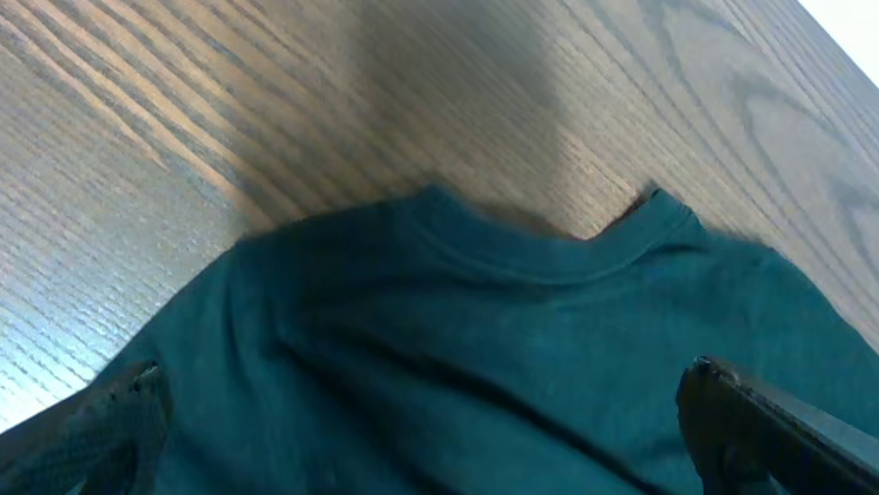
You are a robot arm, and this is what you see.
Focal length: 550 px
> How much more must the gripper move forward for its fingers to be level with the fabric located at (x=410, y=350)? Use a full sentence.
The axial distance from the jaws to the fabric located at (x=410, y=350) is 119 mm.
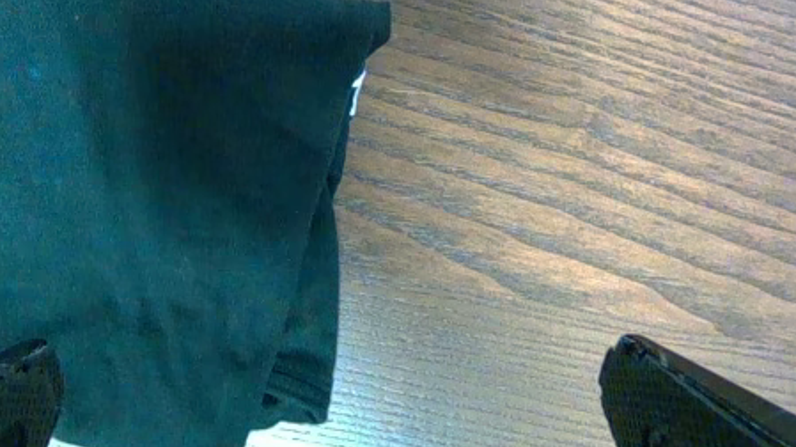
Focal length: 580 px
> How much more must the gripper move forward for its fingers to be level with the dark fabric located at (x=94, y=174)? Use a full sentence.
The axial distance from the jaws to the dark fabric located at (x=94, y=174) is 88 mm.
